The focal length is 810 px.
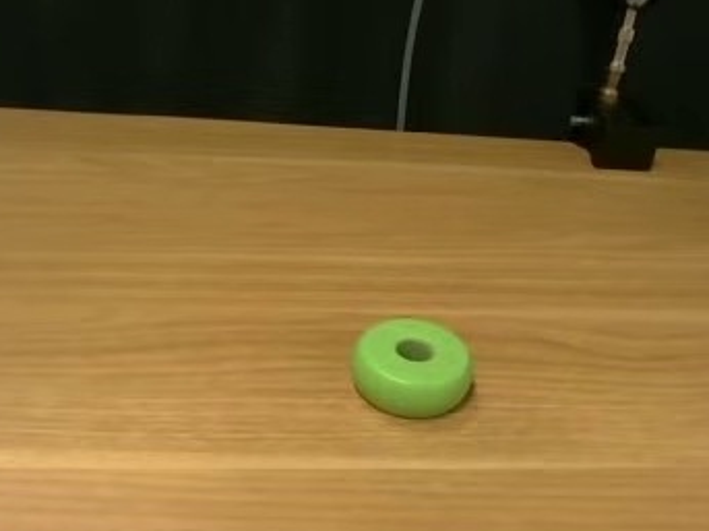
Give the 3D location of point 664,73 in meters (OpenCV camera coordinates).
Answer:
(0.265, -0.164, 0.697)

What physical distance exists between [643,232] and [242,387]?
0.296 metres

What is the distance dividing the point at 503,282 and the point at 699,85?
1.236 ft

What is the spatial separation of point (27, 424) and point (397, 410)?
149 mm

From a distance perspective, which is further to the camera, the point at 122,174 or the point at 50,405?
the point at 122,174

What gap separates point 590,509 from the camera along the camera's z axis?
30.5cm

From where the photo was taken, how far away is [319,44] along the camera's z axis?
2.153 ft

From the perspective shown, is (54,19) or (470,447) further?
(54,19)

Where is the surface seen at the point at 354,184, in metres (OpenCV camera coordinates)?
(0.000, -0.052, 0.533)

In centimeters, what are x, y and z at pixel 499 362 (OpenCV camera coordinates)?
(6.8, 4.6, 38.2)

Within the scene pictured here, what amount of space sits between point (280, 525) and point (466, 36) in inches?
19.14

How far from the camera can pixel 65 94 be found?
0.659m

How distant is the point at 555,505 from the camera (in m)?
0.306

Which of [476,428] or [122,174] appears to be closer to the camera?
[476,428]

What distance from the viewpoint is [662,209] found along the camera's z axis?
546mm

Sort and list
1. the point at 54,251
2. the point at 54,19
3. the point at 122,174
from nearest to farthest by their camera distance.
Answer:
the point at 54,251
the point at 122,174
the point at 54,19

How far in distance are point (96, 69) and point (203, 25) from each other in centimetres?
9.4

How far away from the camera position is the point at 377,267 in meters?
0.446

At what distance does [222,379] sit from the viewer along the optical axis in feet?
1.155

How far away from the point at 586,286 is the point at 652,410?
0.103 meters

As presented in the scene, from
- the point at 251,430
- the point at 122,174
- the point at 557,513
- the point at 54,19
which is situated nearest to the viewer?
the point at 557,513

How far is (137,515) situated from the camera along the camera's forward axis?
11.13 inches

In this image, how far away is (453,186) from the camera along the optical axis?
54.4cm
